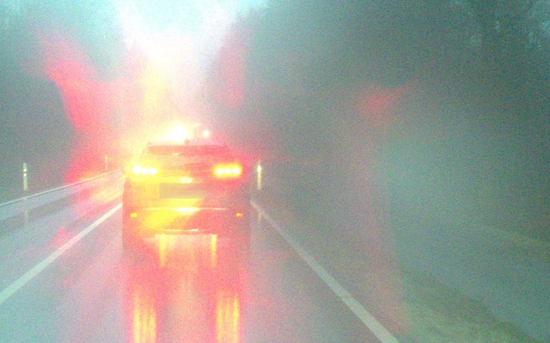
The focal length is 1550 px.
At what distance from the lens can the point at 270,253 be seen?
66.1ft

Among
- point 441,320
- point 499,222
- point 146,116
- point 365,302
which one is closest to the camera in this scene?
point 441,320

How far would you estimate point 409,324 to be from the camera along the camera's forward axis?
13.7 m

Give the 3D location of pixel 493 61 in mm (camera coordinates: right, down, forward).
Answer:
(6206, -3108, 44335)

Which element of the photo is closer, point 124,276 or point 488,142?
point 124,276

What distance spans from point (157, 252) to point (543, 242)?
30.7 feet

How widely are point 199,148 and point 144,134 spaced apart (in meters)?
0.75

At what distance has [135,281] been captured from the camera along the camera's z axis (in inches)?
791

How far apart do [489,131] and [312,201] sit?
82.1ft

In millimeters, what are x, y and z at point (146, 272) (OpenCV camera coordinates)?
(-1661, 1304, 20034)

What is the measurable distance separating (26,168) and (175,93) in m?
34.8

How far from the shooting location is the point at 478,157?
1748 inches

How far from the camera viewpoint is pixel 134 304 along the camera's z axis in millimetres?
20058

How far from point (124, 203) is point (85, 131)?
1.06 meters

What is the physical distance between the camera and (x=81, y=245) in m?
22.2

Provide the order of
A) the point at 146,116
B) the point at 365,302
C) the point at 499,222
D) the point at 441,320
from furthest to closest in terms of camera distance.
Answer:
the point at 499,222 > the point at 146,116 > the point at 365,302 > the point at 441,320

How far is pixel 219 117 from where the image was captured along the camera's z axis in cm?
1998

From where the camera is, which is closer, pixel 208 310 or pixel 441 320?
pixel 441 320

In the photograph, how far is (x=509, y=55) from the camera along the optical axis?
44.1m

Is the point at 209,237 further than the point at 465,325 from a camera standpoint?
Yes

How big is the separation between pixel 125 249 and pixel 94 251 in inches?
15.6

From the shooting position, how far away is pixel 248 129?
2008cm

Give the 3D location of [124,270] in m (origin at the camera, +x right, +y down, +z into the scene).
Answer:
(-1.93, 1.27, 19.90)
